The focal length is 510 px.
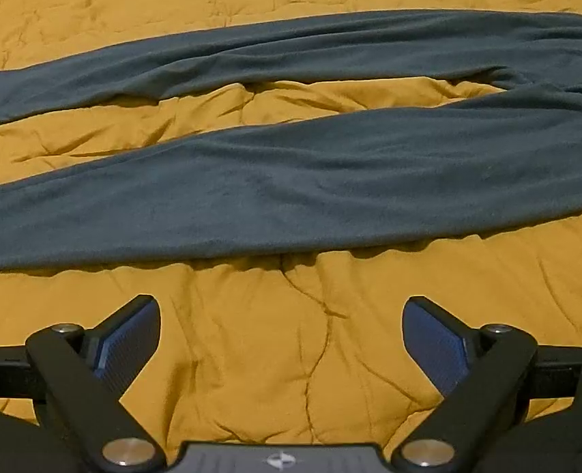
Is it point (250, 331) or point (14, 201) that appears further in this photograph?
point (14, 201)

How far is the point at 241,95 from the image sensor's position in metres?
0.542

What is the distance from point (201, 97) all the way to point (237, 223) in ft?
0.729

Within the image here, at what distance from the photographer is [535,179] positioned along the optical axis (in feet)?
1.283

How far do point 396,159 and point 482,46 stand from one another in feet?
0.954

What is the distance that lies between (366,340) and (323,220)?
0.107m

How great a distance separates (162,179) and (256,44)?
0.880 ft

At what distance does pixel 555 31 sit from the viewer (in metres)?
0.599

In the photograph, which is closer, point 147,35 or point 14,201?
point 14,201

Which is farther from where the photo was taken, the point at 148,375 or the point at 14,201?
the point at 14,201

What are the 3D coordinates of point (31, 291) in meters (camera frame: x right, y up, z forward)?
(-0.185, -0.043, 0.332)

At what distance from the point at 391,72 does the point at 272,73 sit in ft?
0.443

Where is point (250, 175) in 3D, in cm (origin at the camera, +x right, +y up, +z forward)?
(-3.3, 5.0, 41.8)

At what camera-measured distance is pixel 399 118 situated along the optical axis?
18.34 inches

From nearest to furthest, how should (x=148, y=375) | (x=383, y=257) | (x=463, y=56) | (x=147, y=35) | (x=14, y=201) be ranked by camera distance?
(x=148, y=375)
(x=383, y=257)
(x=14, y=201)
(x=463, y=56)
(x=147, y=35)

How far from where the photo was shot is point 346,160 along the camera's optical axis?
0.423m

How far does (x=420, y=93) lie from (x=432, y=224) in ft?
0.700

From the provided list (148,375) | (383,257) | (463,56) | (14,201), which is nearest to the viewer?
(148,375)

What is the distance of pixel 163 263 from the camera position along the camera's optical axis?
34.7 cm

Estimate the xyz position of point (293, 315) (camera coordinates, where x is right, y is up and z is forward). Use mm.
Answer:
(2, -48, 307)

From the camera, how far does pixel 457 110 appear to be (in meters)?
0.472

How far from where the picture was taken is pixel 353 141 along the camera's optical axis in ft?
1.480

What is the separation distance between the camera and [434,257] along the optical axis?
0.342 metres
